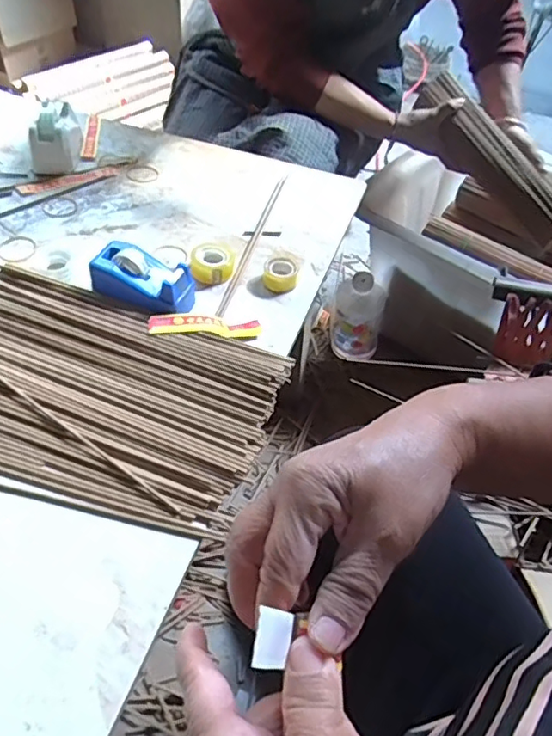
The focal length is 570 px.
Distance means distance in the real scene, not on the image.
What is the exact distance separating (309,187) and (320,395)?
44.0 cm

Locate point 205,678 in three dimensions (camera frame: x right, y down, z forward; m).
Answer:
(-0.029, 0.126, 0.231)

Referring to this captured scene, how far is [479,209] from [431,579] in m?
0.841

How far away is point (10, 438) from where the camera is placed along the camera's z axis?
0.477m

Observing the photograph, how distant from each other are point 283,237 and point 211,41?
0.518 metres

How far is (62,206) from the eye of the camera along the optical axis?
710mm

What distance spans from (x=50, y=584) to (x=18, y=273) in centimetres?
32.7

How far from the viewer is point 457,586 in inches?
17.36

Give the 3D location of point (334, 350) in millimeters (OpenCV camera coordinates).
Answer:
(119, -36, 1148)

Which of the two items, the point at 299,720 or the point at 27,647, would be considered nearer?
the point at 299,720

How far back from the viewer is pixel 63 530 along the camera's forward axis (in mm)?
432

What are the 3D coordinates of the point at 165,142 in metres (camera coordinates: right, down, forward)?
(-0.162, -0.331, 0.834)

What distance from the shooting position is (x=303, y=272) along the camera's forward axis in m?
0.651

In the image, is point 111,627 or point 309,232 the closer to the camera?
point 111,627

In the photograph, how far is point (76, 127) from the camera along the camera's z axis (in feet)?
2.638

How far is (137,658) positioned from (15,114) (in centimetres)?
78.2

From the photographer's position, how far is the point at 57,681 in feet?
1.192

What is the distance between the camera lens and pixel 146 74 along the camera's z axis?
1.210 m

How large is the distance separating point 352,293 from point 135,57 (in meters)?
0.722

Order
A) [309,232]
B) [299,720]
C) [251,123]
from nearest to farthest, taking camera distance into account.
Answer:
1. [299,720]
2. [309,232]
3. [251,123]

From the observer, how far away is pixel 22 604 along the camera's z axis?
0.393 meters

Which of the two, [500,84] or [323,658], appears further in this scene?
[500,84]

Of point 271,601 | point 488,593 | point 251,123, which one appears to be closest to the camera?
point 271,601
